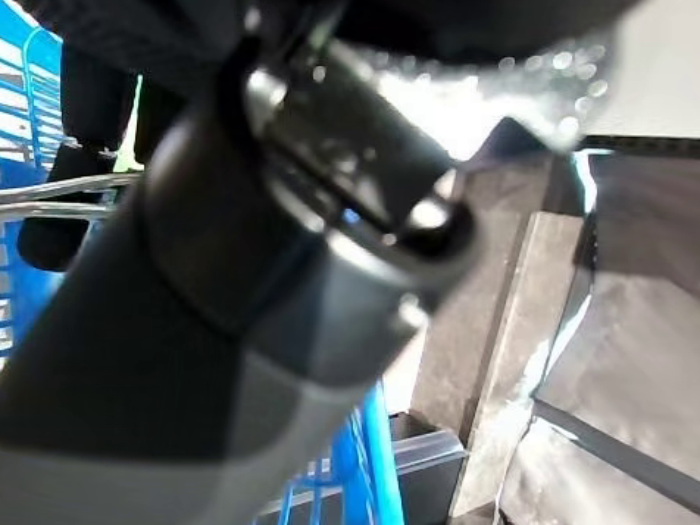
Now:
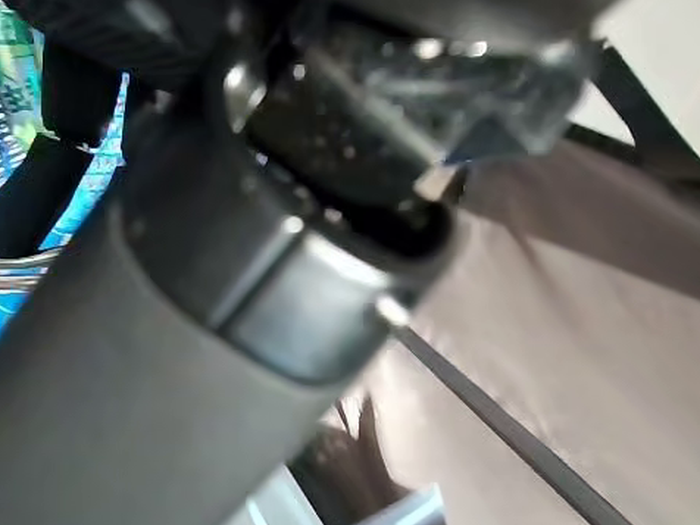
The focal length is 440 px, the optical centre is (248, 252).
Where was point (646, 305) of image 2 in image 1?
out of view
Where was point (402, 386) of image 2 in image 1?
[609, 508]
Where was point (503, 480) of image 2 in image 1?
out of view
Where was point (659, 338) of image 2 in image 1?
out of view
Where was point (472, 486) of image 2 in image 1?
out of view
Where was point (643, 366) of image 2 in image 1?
out of view
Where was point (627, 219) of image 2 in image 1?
out of view
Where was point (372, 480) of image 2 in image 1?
out of view
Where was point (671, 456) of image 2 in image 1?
out of view
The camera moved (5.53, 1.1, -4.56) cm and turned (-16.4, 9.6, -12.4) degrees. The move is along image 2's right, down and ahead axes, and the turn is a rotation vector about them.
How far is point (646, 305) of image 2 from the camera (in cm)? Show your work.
In image 1: out of view, so can't triangulate
Depth ≈ 70.9 cm
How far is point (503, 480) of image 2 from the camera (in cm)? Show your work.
In image 1: out of view, so can't triangulate
Depth ≈ 86.8 cm
